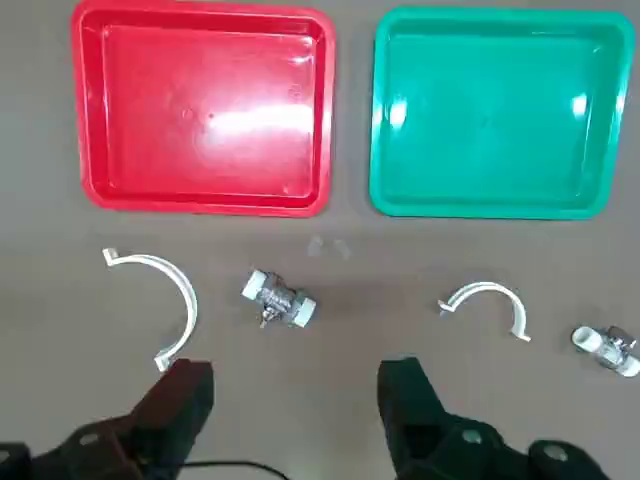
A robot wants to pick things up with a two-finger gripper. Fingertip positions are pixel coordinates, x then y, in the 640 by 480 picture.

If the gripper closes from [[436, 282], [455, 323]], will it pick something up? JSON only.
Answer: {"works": false, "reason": "off_balance"}

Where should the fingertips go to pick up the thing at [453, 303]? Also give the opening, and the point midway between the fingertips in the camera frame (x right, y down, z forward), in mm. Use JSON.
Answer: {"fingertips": [[492, 295], [501, 277]], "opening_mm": 30, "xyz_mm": [261, 64, 577]}

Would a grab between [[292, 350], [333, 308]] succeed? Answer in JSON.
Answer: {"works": false, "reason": "misses"}

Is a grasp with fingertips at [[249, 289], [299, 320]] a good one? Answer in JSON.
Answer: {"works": false, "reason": "too_narrow"}

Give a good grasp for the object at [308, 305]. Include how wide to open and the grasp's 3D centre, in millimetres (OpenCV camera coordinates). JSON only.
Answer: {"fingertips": [[259, 325], [296, 283]], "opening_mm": 84, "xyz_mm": [-67, 89, 566]}

